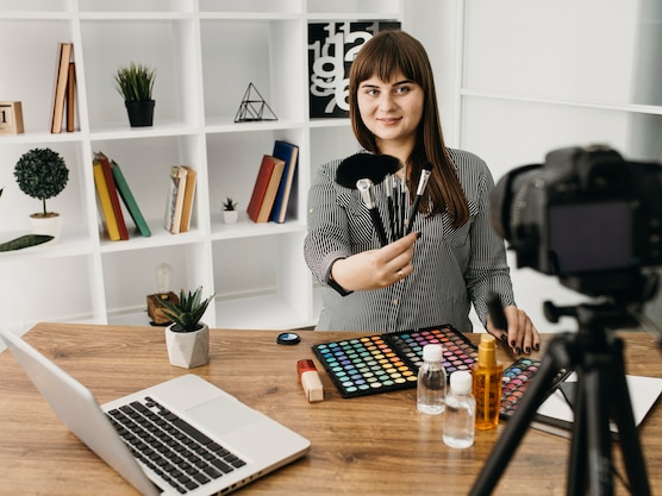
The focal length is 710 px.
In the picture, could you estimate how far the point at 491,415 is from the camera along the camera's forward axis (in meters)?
1.22

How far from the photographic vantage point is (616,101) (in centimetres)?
233

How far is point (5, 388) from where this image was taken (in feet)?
4.61

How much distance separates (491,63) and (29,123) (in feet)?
6.62

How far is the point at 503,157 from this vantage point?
9.88ft

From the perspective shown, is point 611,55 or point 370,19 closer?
point 611,55

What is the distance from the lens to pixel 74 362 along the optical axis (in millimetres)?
1512

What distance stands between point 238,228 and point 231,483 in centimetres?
220

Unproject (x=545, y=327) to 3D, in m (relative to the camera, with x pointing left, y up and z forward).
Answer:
(-0.85, -0.32, 2.79)

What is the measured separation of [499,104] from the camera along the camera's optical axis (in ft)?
9.84

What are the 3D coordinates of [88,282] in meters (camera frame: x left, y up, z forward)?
(1.16, -0.17, 3.43)

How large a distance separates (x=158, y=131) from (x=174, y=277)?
915 mm

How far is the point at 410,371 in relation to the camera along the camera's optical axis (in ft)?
4.57

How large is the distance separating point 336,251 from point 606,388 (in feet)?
3.26

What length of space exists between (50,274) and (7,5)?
1.20 meters

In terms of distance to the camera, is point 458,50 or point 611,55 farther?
point 458,50

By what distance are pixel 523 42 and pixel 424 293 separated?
143 centimetres

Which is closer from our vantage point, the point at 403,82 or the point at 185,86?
the point at 403,82

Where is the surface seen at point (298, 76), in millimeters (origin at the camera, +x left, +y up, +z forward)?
(142, 745, 3083)

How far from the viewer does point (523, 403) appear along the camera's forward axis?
794 mm

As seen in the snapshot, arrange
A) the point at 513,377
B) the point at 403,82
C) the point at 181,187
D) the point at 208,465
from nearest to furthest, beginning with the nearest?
1. the point at 208,465
2. the point at 513,377
3. the point at 403,82
4. the point at 181,187

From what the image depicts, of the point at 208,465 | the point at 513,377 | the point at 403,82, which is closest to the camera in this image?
the point at 208,465

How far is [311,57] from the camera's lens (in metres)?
3.10
